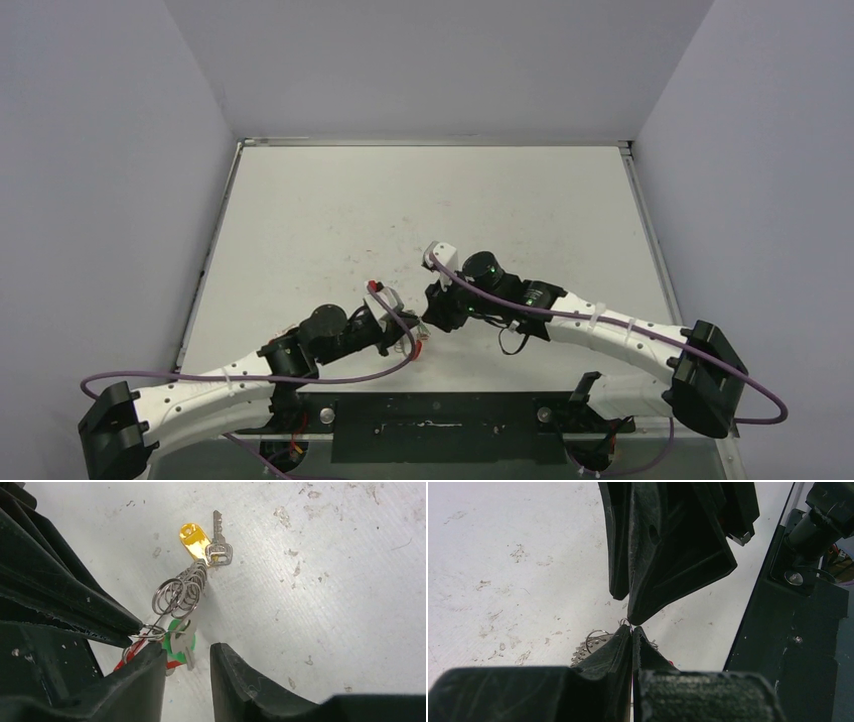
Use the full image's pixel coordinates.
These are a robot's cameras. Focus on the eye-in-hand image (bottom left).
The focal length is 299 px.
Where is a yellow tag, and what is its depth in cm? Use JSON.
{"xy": [196, 539], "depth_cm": 28.5}
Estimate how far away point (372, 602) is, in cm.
24.4
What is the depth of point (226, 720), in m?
0.083
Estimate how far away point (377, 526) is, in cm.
24.8
